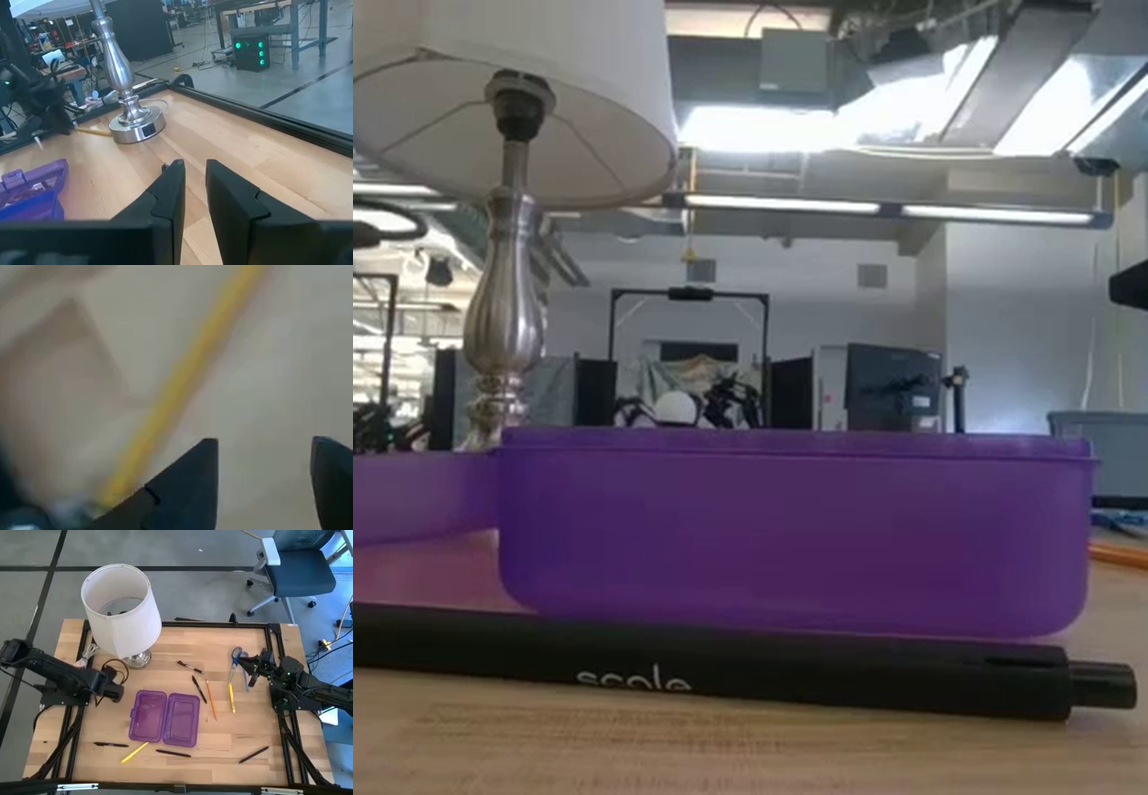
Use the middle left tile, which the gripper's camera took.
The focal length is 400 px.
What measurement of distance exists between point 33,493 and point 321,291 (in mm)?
128

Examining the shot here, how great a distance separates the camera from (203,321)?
0.134 meters

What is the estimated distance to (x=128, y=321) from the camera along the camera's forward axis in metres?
0.144

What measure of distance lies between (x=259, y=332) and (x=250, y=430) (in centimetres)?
3.2

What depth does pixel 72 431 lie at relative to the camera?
15.4 centimetres

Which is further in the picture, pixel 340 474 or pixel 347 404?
pixel 347 404

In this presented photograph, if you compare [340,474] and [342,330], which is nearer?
[340,474]

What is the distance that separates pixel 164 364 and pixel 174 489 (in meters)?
0.071

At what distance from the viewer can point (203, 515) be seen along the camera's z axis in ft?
0.265

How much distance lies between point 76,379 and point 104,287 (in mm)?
35

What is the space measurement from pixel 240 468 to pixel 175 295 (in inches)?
2.48

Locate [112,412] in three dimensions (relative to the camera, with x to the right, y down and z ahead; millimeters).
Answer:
(-23, 5, 148)

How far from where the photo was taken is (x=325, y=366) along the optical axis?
0.122 metres

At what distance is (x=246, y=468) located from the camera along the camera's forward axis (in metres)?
0.133

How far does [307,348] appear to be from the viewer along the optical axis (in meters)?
0.123

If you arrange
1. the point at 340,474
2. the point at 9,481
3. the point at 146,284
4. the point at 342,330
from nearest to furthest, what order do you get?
the point at 340,474
the point at 342,330
the point at 146,284
the point at 9,481

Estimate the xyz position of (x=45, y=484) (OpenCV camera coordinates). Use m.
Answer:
(-0.049, 0.033, 0.159)

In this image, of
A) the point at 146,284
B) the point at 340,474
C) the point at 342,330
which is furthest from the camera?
the point at 146,284

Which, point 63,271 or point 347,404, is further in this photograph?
point 63,271

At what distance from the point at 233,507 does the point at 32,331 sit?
9.9 cm

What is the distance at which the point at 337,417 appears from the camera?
122 millimetres

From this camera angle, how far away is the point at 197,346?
0.135 meters

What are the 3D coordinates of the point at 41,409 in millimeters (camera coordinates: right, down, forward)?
(-51, 4, 157)
